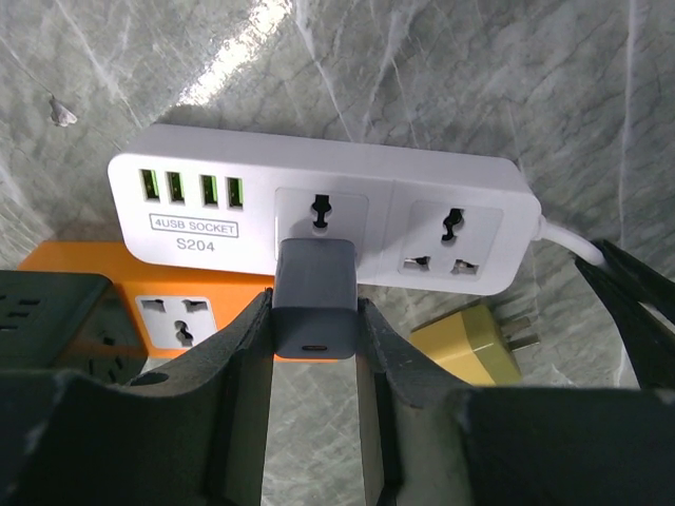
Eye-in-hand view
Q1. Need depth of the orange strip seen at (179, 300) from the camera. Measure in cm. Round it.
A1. 18 cm.

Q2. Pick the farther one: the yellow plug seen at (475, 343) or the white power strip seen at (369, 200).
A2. The yellow plug.

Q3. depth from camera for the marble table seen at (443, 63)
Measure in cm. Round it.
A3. 15 cm.

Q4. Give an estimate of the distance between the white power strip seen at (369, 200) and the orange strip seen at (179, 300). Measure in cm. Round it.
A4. 10 cm.

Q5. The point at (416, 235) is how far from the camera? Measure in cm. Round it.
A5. 16 cm.

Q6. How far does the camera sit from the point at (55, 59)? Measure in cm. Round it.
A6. 15 cm.

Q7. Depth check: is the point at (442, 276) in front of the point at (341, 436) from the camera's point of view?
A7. Yes.

